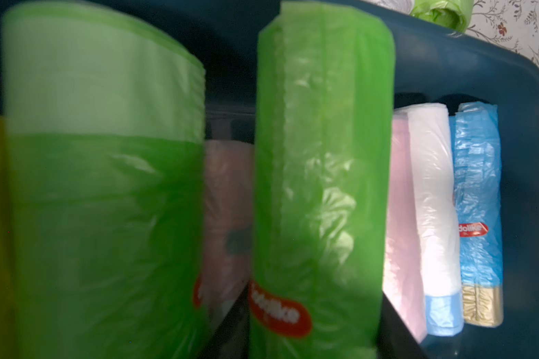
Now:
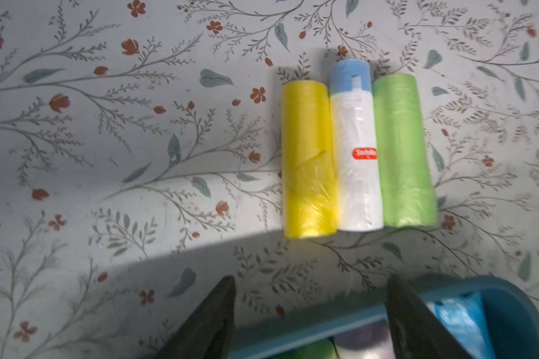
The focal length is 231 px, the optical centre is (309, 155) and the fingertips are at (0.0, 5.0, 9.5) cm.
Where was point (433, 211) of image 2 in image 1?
[470, 4]
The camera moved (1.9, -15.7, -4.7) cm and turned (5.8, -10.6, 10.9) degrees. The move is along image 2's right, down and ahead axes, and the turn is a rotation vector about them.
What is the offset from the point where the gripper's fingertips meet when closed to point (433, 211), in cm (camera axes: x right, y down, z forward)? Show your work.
Match in image 1: (470, 4)
Lens distortion: small
With the camera's turn undone = (470, 4) rotated by (-5.8, 10.6, -10.9) degrees = (494, -17)
Parallax in y = -17 - 211 = -228 px
Pixels from centre = -17 - 155 = -172 px
Depth = (focal length * move down - pixels from centre * move ahead) / parallax = (231 * (-15.7) - (-172) * (-4.7)) / (-228) = (-3626.7 - 808.4) / (-228) = -4435.1 / (-228) = 19.5 cm
Right of the camera ≈ 10.5 cm
Down from the camera ≈ 4.5 cm
Offset = (right, down, depth) - fingertips = (10.5, 4.5, 19.5) - (0.0, 5.0, 9.5) = (10.5, -0.5, 10.0) cm
Between the fingers? no
